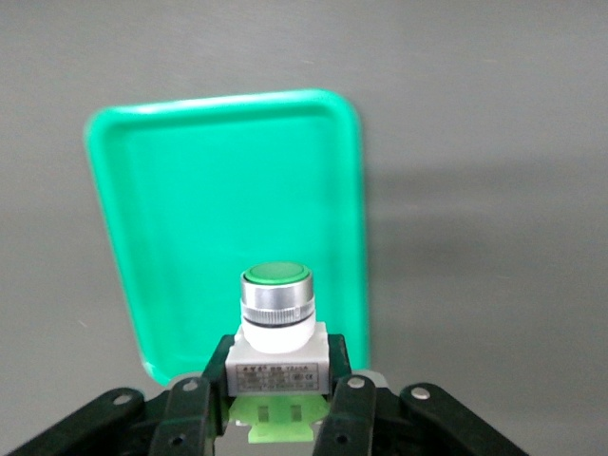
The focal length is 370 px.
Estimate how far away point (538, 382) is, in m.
0.445
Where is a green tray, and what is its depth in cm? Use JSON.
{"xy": [216, 187], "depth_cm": 39.2}
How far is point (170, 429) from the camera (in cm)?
8.9
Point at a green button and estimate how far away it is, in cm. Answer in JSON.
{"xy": [277, 273], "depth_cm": 14.3}
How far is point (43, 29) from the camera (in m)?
0.354
